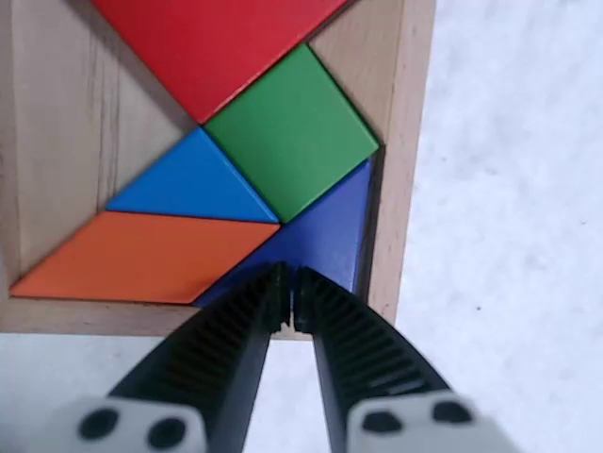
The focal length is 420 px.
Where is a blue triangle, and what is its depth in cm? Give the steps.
Pixel: (193, 181)
Opposite edges: (192, 215), (198, 129)
Span in the image = sqrt((198 - 192)**2 + (215 - 129)**2) = 86 px
Actual span ~ 2.3 cm
Depth = focal length * actual span / span in the image = 420 * 2.3 / 86 = 11.2 cm
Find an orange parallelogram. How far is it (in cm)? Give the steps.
Pixel: (124, 257)
Opposite edges: (142, 301), (146, 214)
Span in the image = sqrt((146 - 142)**2 + (301 - 214)**2) = 87 px
Actual span ~ 2.5 cm
Depth = focal length * actual span / span in the image = 420 * 2.5 / 87 = 12.1 cm
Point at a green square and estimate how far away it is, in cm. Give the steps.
Pixel: (292, 132)
Opposite edges: (253, 84), (334, 183)
Span in the image = sqrt((334 - 253)**2 + (183 - 84)**2) = 128 px
Actual span ~ 3.4 cm
Depth = focal length * actual span / span in the image = 420 * 3.4 / 128 = 11.2 cm
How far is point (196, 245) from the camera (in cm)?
11.8
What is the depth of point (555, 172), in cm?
14.0
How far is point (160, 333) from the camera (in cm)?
12.2
